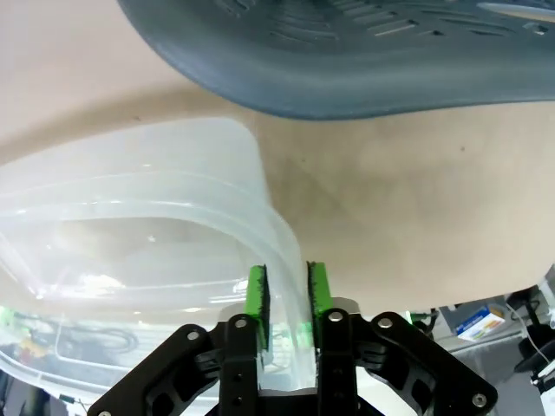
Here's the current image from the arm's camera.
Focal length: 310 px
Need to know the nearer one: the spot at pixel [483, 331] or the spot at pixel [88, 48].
Closer: the spot at pixel [88, 48]
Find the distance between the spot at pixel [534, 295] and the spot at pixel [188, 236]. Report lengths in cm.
They're about 256.7 cm apart.
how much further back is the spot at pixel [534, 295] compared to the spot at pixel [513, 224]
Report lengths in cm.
Estimated 152.5 cm.
